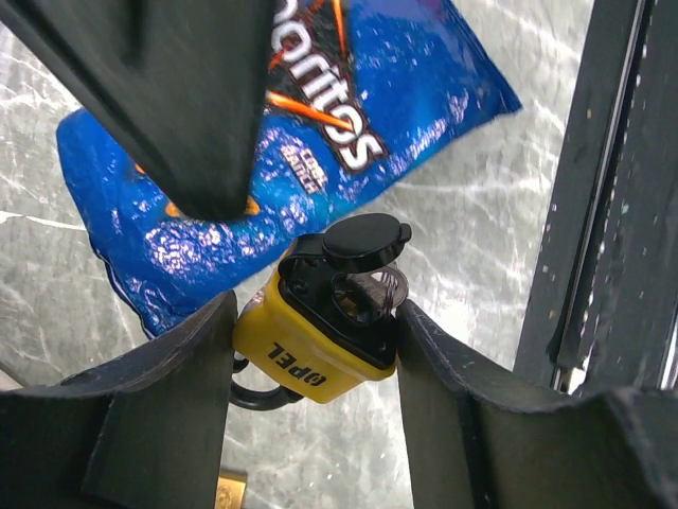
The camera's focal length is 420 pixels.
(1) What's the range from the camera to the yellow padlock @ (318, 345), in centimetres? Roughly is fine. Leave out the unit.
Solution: 12
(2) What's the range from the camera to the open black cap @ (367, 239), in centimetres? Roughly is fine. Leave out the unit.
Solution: 11
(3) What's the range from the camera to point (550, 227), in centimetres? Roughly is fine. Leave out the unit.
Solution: 30
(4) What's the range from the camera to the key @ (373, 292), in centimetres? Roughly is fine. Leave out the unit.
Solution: 12
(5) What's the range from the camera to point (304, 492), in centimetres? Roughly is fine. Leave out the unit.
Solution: 32
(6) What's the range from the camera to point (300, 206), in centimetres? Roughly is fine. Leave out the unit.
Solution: 28
